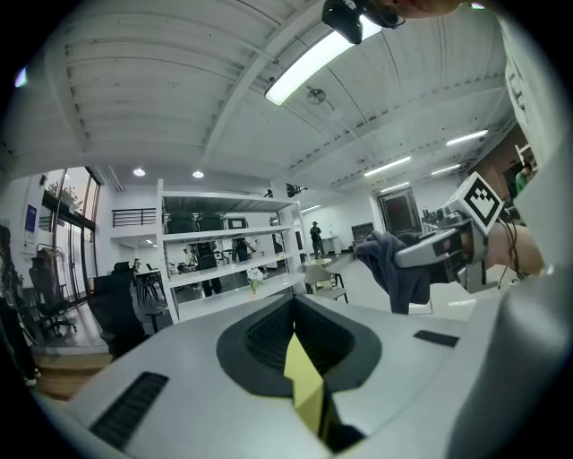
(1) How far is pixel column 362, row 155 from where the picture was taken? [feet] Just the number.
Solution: 9.3
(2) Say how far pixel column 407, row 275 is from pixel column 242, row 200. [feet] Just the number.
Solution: 5.8
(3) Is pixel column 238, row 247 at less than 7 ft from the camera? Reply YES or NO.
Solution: NO
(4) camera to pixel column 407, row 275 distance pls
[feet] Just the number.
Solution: 0.5
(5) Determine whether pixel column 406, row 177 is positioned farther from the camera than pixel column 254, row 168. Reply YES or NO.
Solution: YES
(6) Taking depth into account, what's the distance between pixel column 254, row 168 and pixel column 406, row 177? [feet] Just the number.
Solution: 18.4
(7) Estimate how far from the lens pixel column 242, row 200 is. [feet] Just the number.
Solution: 5.5
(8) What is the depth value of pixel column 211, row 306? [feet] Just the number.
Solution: 4.2
